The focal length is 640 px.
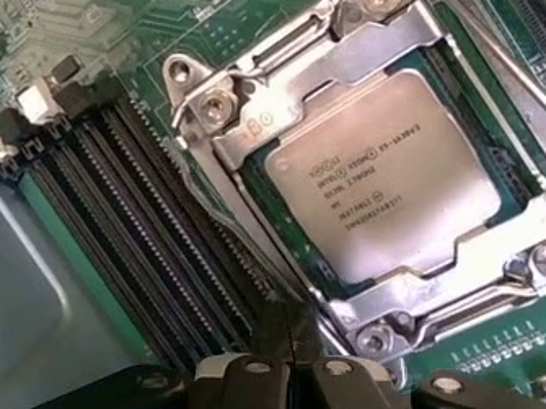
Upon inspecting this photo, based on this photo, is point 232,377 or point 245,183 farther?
point 245,183

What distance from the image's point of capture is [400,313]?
0.524ft

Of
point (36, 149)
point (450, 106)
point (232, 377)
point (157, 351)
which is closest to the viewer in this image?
point (232, 377)

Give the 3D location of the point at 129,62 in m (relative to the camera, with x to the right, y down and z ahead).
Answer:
(-0.037, -0.037, 0.162)

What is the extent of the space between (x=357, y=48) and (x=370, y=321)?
6.7cm

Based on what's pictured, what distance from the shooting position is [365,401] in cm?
10.5

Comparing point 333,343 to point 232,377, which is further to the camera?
point 333,343

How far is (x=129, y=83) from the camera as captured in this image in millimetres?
164

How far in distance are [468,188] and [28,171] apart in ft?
0.375

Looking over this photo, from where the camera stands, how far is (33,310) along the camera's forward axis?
6.76 inches

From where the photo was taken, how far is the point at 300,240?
6.41 inches

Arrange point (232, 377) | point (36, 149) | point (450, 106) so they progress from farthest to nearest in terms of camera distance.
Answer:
point (36, 149), point (450, 106), point (232, 377)

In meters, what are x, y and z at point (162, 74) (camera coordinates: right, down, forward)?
(-0.028, -0.034, 0.161)

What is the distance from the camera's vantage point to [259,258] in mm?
170

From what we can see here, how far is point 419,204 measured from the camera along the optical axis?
148mm

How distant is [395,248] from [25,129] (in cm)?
9.5

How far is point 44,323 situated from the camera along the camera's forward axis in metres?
0.173

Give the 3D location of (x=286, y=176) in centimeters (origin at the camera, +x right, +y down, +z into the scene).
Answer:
(0.3, -0.7, 15.4)

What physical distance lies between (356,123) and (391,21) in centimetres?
2.4

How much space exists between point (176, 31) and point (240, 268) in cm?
6.4

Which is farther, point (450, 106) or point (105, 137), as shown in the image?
point (105, 137)

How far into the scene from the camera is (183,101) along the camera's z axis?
0.157m

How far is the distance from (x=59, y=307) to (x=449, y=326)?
104mm
